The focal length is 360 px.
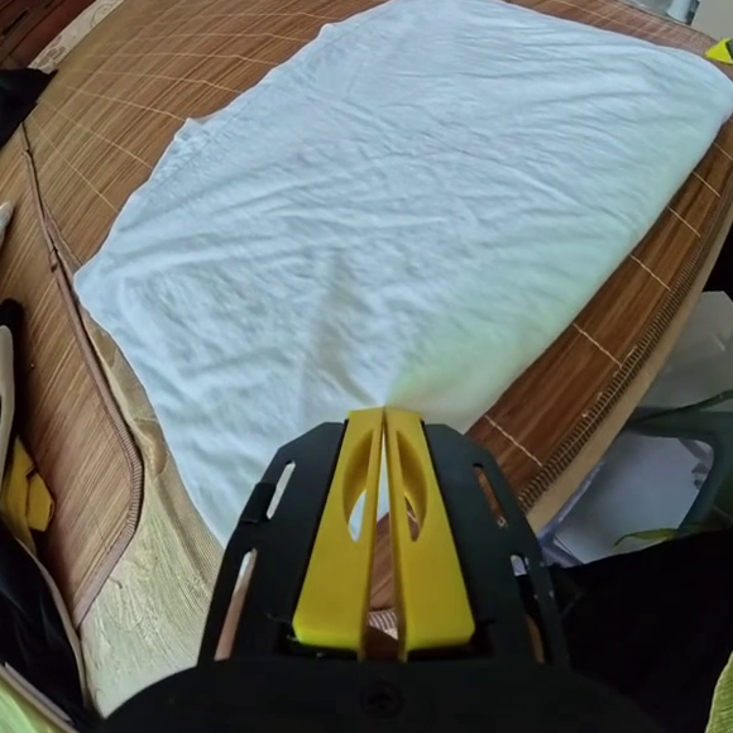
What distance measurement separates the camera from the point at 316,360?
0.602ft

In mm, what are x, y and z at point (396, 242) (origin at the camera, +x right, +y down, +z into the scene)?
(16, -70, 196)

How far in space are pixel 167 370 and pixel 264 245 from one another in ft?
0.342

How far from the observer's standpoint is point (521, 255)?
17.0 centimetres

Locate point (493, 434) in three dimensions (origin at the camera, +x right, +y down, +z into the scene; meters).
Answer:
(0.059, 0.030, 0.157)

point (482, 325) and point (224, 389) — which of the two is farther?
point (224, 389)

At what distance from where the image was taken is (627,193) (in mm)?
163

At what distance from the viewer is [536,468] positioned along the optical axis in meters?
0.150

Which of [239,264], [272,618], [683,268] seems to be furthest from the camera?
[239,264]

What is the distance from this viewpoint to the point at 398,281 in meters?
0.186

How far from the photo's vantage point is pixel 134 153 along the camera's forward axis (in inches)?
13.18

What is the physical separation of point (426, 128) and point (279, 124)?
0.126 meters

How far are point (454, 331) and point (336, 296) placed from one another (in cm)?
6.7

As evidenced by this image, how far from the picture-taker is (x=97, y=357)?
0.266 metres

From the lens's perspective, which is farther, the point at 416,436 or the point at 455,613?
the point at 416,436

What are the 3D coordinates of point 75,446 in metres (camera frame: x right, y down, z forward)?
(-0.261, 0.060, 0.253)

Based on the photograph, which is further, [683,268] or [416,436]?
[683,268]

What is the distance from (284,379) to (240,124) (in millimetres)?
257

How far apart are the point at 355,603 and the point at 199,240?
268mm

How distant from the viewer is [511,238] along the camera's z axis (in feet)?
0.574

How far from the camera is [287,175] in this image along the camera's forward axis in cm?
24.6

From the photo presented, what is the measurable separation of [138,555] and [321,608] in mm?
219

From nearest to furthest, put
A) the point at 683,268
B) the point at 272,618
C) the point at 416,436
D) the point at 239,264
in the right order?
the point at 272,618
the point at 416,436
the point at 683,268
the point at 239,264
